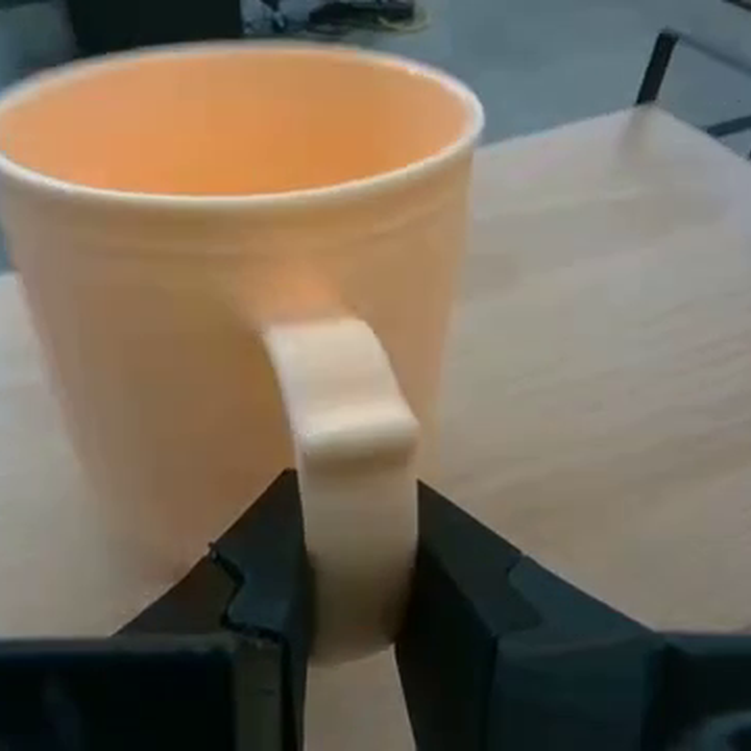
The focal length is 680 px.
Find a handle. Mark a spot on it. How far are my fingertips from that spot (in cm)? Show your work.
Where the fingertips would meet: pixel (341, 500), depth ≈ 11.0 cm
Handle: pixel (349, 416), depth ≈ 7.8 cm
Ahead = object depth - fingertip depth = 7.8 - 11.0 = -3.2 cm
Right of the fingertips ≈ -0.2 cm
Down from the fingertips ≈ -1.5 cm
Distance = √(ahead² + right² + down²) = √((-3.2)² + (-0.2)² + (-1.5)²) = 3.5 cm
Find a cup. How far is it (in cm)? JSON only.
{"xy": [228, 178], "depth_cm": 15.2}
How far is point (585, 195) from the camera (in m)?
0.262
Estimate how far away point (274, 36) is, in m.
3.160
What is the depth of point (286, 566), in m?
0.073
